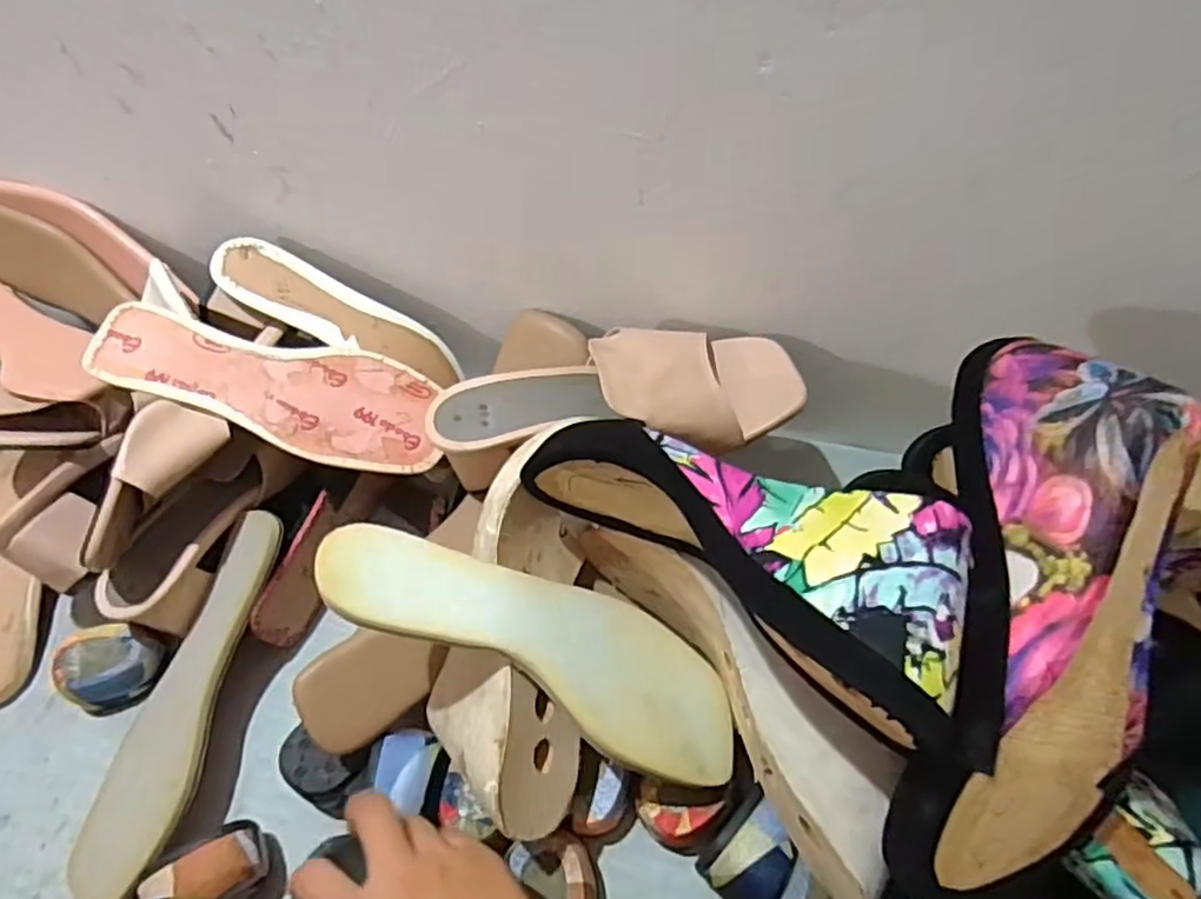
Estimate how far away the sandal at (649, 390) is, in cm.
48.3
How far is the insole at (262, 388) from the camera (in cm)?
50.0
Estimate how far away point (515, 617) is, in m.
0.389
